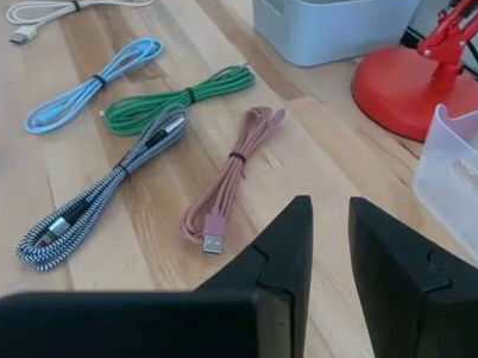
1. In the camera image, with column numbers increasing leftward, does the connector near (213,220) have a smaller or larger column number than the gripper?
larger
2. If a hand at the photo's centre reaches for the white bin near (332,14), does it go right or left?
right
